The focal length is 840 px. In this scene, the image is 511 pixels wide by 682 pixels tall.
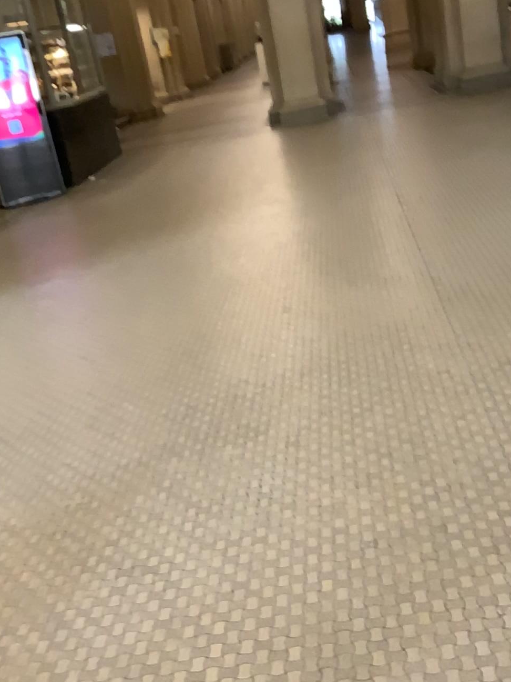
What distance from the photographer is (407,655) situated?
6.50ft

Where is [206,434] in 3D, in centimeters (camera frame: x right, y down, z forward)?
(-18, 35, 321)

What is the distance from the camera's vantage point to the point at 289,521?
2562mm

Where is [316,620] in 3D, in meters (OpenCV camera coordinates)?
(0.15, 0.69, 2.15)

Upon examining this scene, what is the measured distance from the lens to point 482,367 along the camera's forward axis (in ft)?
10.9

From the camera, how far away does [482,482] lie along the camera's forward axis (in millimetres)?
2570

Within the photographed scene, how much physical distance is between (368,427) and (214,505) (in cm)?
65

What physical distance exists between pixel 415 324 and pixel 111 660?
7.20 ft

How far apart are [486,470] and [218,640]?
1.00 metres

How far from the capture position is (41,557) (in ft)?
8.66

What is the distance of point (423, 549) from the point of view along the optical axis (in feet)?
7.62

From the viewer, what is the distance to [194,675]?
205 cm

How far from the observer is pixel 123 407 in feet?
11.8

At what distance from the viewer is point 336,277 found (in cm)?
468

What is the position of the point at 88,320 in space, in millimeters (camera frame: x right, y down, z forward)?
(-951, -117, 4799)
